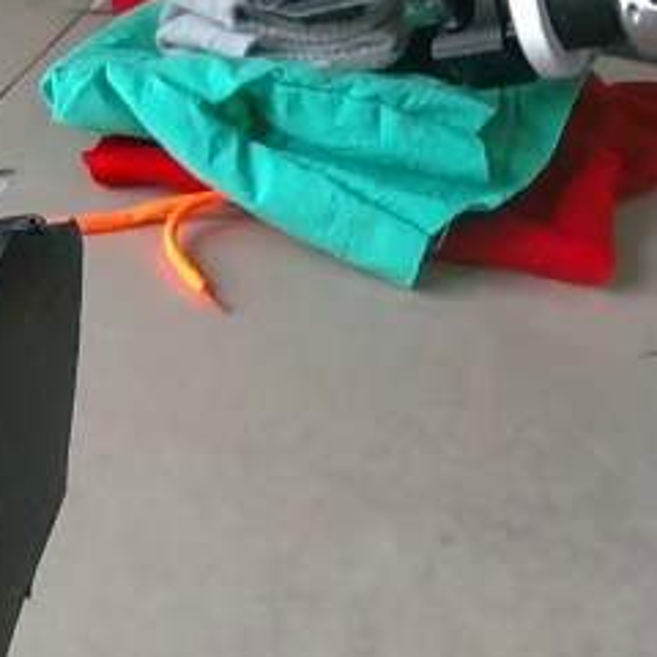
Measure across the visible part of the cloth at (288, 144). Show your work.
Physical span: about 17.7 cm
Endpoints: (47, 101), (524, 188)
Span in pixels = sqrt((524 - 47)^2 + (188 - 101)^2) = 485 px
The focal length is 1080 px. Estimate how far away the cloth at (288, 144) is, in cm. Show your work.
Distance = focal length * physical span / span in pixels = 1080 * 17.7 / 485 = 39.4 cm
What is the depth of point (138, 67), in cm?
38.5
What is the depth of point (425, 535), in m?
0.28
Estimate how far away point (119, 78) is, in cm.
38.1
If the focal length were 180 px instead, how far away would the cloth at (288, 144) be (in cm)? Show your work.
Distance = focal length * physical span / span in pixels = 180 * 17.7 / 485 = 6.6 cm
